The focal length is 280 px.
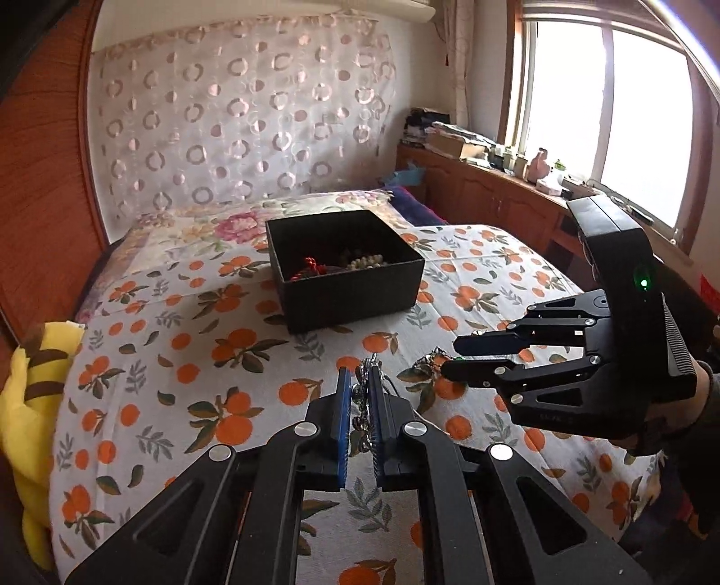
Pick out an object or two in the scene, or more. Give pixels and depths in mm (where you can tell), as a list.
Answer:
- orange-print cover (216,351): 214 mm
- black open box (344,266)
- curtain (234,126): 1489 mm
- silver hair comb (366,391)
- yellow plush toy (27,405)

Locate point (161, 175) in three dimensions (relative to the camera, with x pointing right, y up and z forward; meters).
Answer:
(-1.422, 0.942, 1.447)

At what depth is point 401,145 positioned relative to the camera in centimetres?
201.4

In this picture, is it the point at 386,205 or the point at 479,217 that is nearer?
the point at 386,205

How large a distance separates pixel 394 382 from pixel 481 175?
1.623 meters

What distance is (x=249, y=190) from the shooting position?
184.2 centimetres

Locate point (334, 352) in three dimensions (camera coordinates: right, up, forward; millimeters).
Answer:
(-21, -38, 226)

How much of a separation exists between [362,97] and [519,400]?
225.5 cm

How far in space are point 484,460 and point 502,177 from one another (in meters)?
1.624

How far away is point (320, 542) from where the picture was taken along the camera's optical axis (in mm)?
112

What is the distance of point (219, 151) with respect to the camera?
5.109ft

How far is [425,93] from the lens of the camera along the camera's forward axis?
5.903ft

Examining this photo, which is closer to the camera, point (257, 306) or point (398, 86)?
point (257, 306)

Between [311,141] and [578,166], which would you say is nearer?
[578,166]

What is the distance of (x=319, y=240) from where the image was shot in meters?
0.318

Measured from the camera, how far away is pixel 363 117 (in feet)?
5.849

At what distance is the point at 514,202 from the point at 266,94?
5.759 ft

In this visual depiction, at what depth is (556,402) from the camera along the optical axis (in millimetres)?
113
